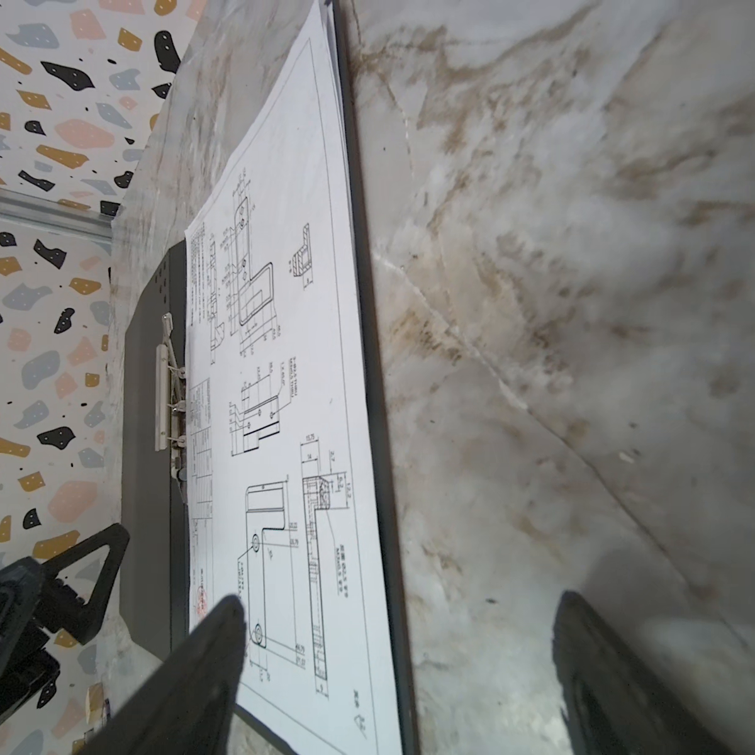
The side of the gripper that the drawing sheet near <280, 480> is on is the left.
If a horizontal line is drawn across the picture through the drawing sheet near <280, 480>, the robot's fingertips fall below it.
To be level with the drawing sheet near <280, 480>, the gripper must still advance 3.9in.
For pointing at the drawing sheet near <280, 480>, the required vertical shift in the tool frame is down.
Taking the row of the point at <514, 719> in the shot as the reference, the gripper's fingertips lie above it.
